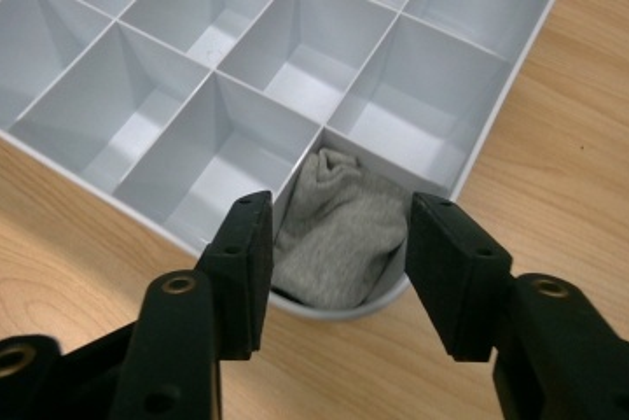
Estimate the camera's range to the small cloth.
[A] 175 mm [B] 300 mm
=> A
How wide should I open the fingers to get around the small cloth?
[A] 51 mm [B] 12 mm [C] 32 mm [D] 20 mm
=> A
